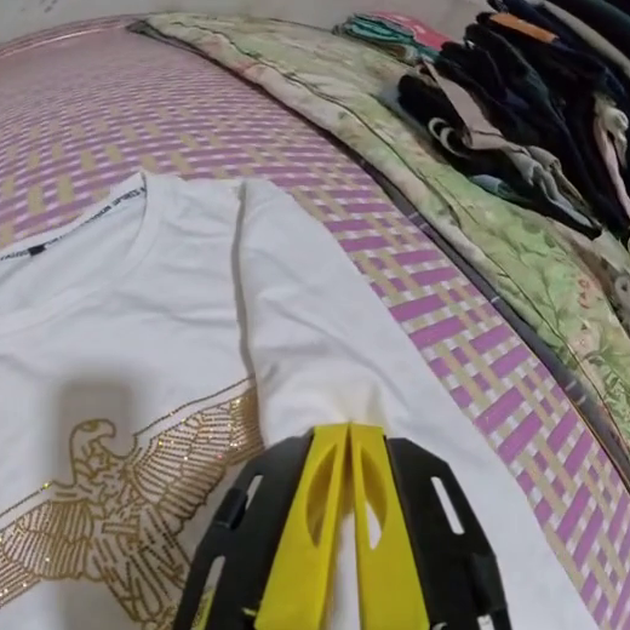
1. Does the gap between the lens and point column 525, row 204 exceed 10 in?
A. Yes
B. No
A. Yes
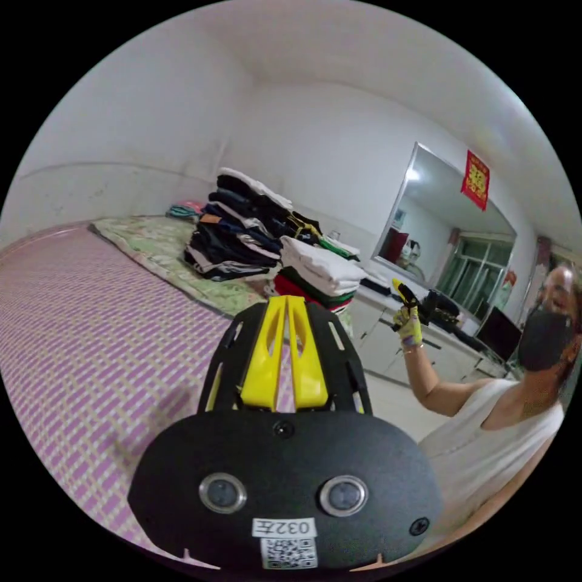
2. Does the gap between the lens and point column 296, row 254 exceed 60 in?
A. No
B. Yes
A. No
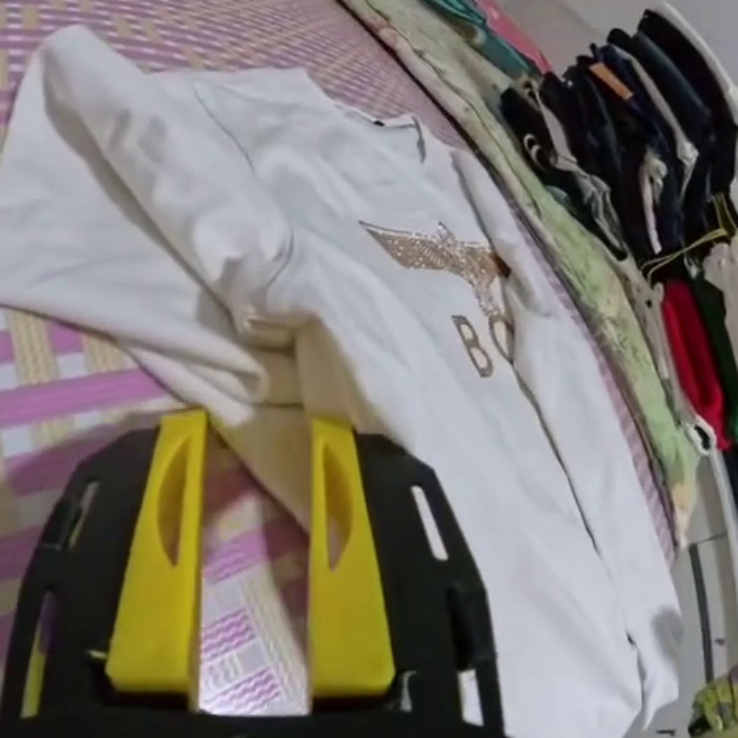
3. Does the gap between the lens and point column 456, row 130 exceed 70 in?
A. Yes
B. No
B. No
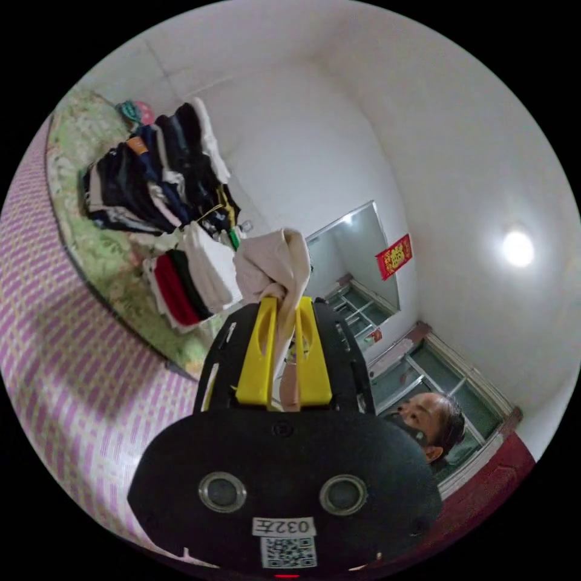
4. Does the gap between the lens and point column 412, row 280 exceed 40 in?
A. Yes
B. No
A. Yes
